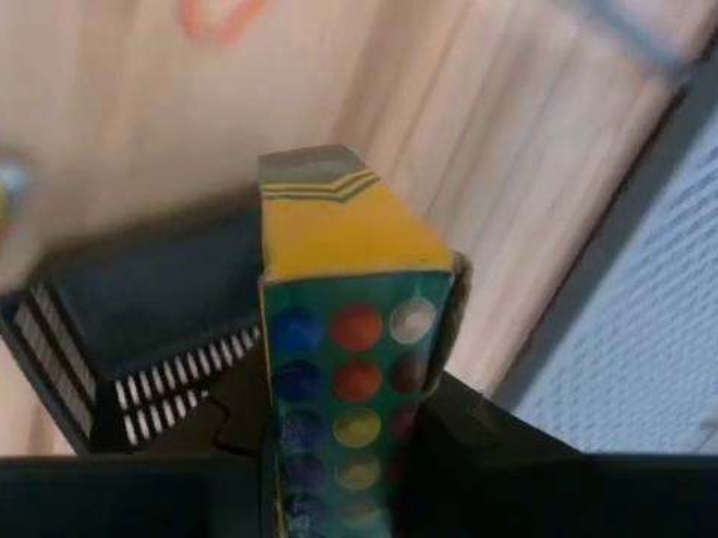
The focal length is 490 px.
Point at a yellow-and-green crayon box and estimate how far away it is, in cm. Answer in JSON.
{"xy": [364, 274], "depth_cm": 6.2}
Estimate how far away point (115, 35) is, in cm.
19.5
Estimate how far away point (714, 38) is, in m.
0.34
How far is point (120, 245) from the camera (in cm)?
23.4
